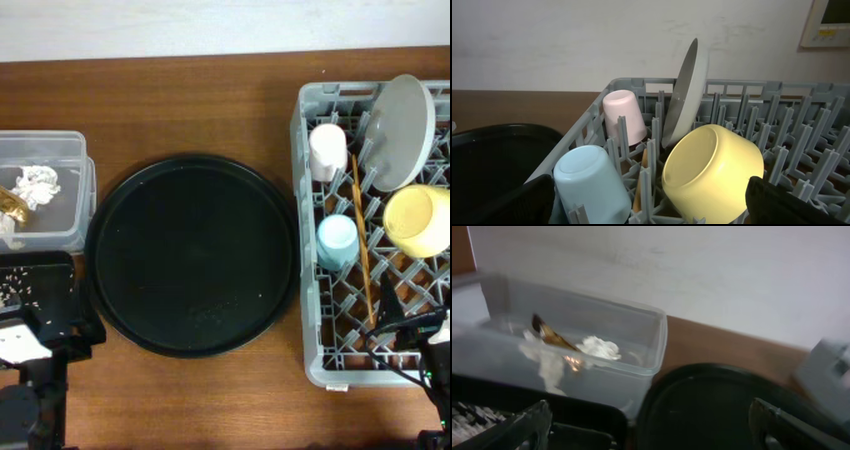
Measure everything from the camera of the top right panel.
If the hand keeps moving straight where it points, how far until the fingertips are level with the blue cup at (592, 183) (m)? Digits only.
0.073

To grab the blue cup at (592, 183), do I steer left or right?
left

